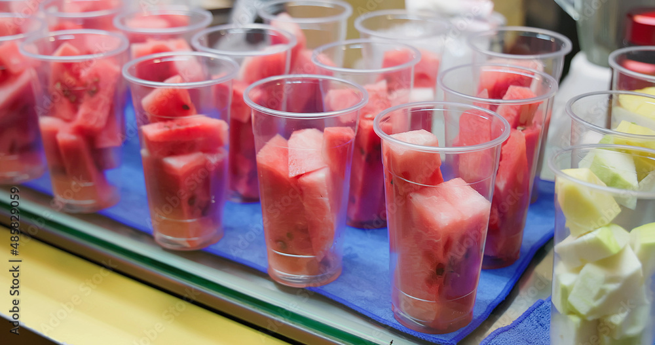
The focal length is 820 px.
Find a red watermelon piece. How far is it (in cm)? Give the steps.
Position in the image: (305, 152)
Edges: (300, 174), (311, 128)
Size in the image = sqrt((311 - 300)^2 + (174 - 128)^2) = 47 px
Real size: about 3.3 cm
Depth = focal length * real size / size in the image = 820 * 3.3 / 47 = 57.6 cm
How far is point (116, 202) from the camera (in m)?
0.73
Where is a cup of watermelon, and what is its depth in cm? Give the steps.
Position in the image: (438, 207)
Edges: (432, 331), (442, 103)
Size in the image = sqrt((442 - 432)^2 + (331 - 103)^2) = 228 px
Real size: about 14.9 cm
Depth = focal length * real size / size in the image = 820 * 14.9 / 228 = 53.6 cm
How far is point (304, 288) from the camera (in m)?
0.61
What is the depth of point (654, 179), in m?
0.50
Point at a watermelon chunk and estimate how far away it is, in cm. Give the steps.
Position in the image: (508, 203)
Edges: (498, 267), (519, 131)
Size in the image = sqrt((519 - 498)^2 + (267 - 131)^2) = 138 px
Real size: about 10.3 cm
Depth = focal length * real size / size in the image = 820 * 10.3 / 138 = 61.2 cm
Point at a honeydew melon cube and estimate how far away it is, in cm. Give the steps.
Position in the image: (592, 245)
Edges: (559, 256), (629, 234)
Size in the image = sqrt((629 - 559)^2 + (256 - 234)^2) = 73 px
Real size: about 4.3 cm
Depth = focal length * real size / size in the image = 820 * 4.3 / 73 = 48.3 cm
